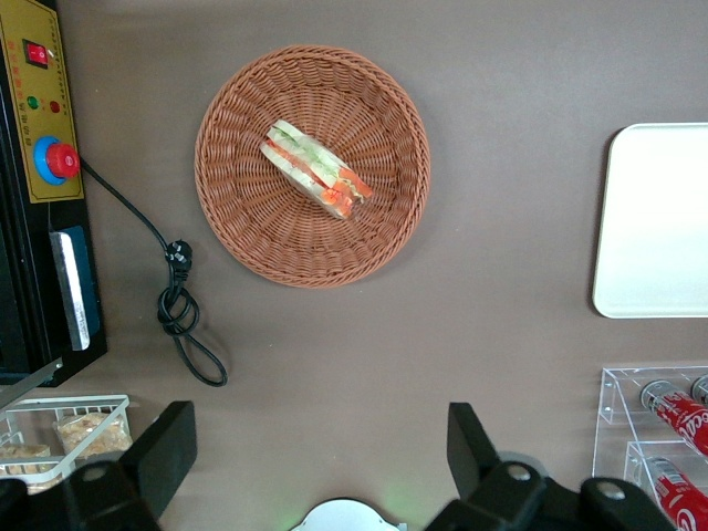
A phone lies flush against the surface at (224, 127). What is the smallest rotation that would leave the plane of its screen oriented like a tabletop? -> 61°
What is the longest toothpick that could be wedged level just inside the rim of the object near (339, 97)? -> 10.8 in
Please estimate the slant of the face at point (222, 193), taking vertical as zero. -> 33°
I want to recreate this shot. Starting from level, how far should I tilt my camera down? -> 77°
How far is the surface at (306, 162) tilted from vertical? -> 46°
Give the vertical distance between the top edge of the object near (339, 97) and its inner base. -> 1.8 in
